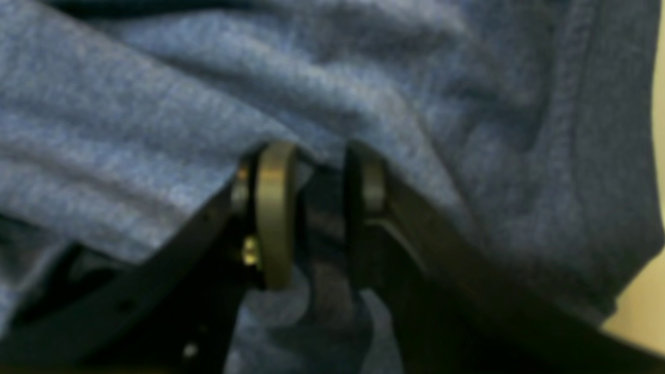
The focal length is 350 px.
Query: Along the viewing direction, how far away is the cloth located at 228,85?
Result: About 0.112 m.
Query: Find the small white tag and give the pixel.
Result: The camera can't see the small white tag from here.
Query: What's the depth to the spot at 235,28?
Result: About 0.109 m.
